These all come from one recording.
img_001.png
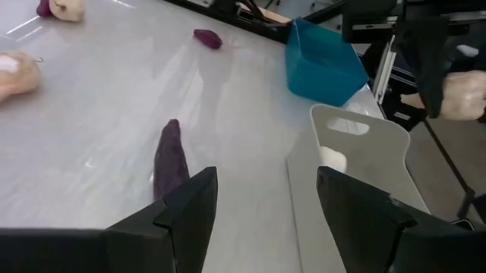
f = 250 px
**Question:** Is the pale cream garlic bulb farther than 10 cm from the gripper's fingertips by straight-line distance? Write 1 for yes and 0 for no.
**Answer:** 1

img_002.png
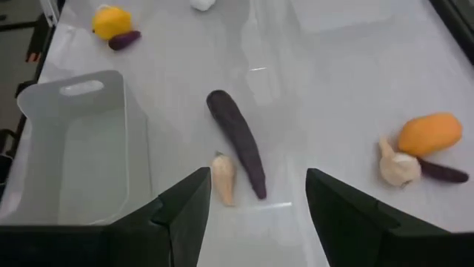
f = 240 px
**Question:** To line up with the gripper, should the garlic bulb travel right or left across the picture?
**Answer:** left

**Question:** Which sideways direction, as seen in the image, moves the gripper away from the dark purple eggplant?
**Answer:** right

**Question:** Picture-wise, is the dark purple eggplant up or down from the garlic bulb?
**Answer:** up

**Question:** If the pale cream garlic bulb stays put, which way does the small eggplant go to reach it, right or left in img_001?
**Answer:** left

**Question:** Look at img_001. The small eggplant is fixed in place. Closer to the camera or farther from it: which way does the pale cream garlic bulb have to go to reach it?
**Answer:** farther

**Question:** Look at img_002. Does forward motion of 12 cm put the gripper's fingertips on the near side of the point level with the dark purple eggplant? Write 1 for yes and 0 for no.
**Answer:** 1

